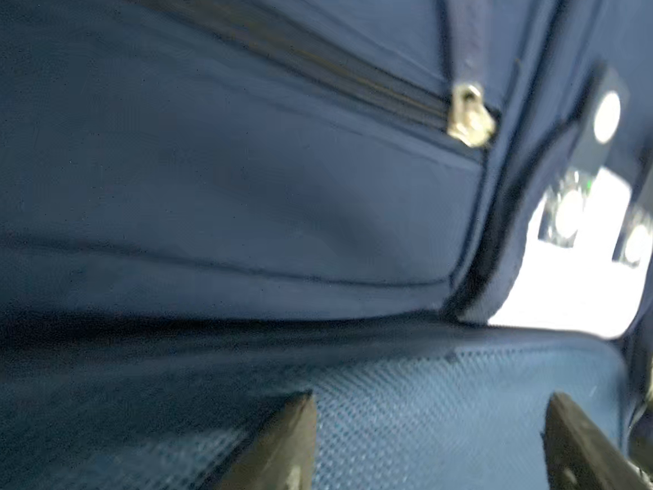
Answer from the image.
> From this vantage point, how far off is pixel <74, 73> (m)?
0.067 metres
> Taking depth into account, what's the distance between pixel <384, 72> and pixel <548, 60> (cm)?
6.0 centimetres
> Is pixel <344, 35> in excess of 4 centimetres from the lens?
yes
